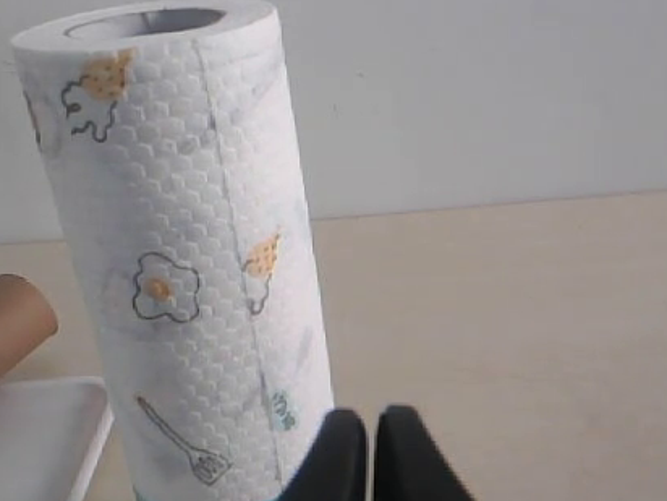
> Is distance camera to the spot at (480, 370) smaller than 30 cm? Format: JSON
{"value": false}
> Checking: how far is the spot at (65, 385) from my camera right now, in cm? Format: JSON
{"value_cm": 51.0}
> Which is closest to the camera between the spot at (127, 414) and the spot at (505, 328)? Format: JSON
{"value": "spot at (127, 414)"}
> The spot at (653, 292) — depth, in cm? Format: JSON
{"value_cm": 54.3}
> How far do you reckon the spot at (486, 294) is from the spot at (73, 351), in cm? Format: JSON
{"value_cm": 28.9}
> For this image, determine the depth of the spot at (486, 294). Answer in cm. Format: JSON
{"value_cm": 56.6}
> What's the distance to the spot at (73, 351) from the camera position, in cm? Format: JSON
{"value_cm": 55.8}
